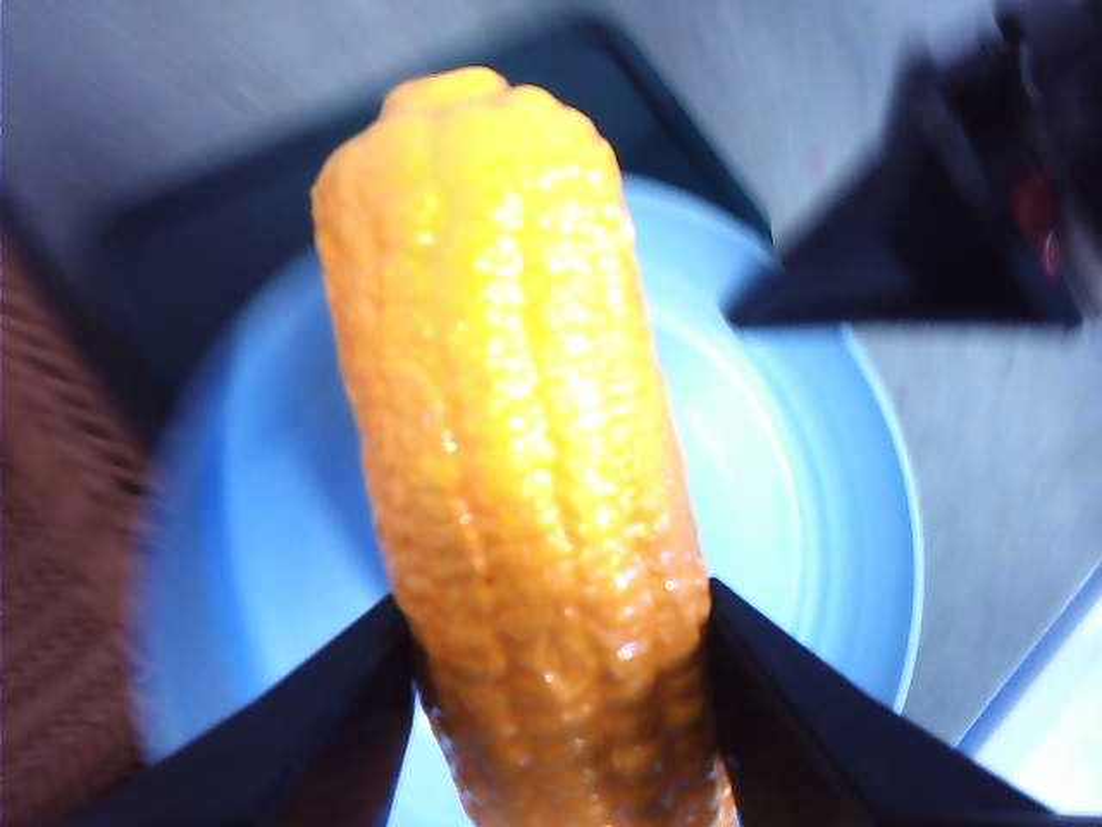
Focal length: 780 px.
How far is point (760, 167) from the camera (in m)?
0.404
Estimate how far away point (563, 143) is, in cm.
9.0
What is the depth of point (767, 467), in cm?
32.1
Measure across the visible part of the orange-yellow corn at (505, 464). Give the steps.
Actual span ≈ 3.8 cm
Edge pixels: (370, 493), (671, 429)
Apparent span = √((671 − 370)² + (493 − 429)²) = 308 px
